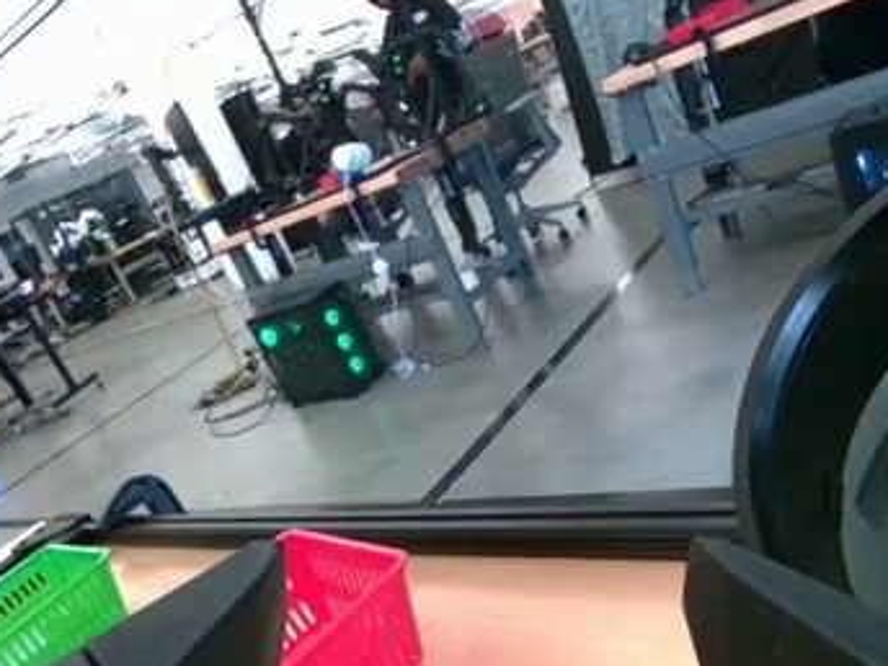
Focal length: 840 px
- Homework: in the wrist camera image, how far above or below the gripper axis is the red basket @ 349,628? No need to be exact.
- 6 inches down
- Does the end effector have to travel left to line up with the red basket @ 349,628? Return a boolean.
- true
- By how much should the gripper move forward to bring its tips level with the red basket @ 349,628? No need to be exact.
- ~9 inches
